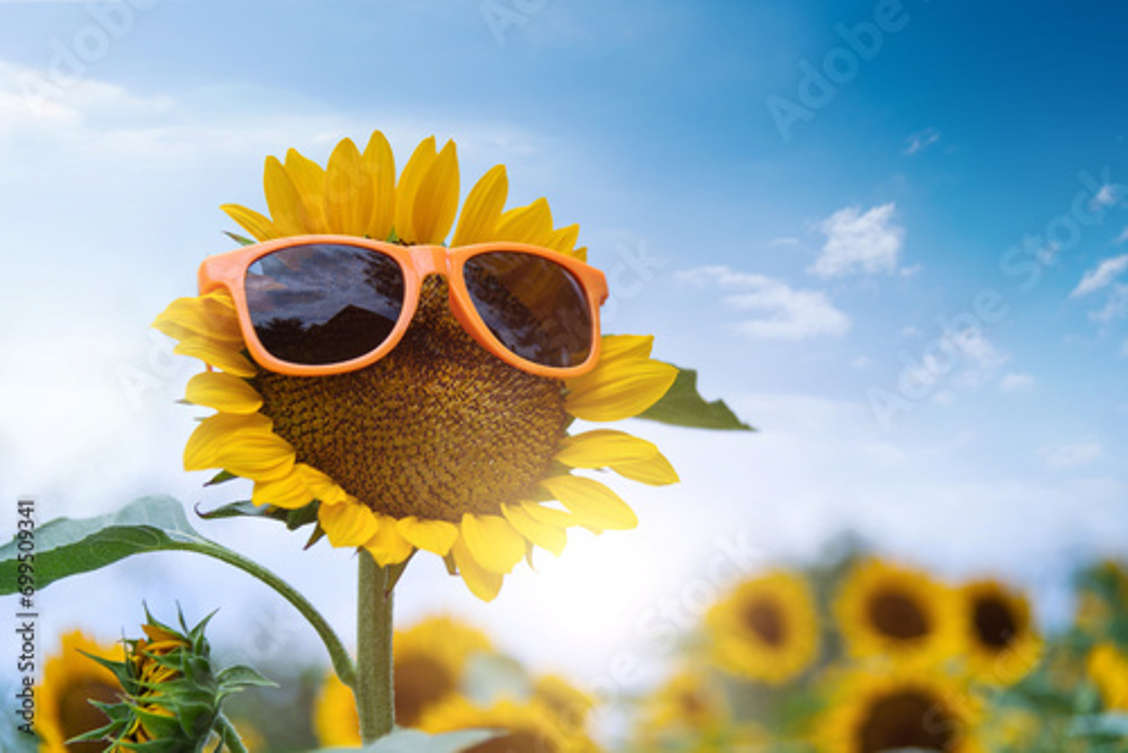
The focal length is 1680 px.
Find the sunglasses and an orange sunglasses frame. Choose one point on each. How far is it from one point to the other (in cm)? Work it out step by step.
Sunglasses: pixel (384, 298), depth ≈ 60.2 cm
Orange sunglasses frame: pixel (411, 298), depth ≈ 60.2 cm
Difference across the image ≈ 1.0 cm
Depth difference = 60.2 - 60.2 = 0.0 cm
Distance = sqrt(difference across the image^2 + depth difference^2) = sqrt(1.0^2 + 0.0^2) = 1.0 cm
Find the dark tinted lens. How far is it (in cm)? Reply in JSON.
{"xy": [323, 300], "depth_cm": 60.0}
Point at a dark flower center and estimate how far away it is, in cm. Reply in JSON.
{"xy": [425, 422], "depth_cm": 58.0}
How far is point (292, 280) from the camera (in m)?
0.596
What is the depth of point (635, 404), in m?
0.609
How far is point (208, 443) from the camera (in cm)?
54.7
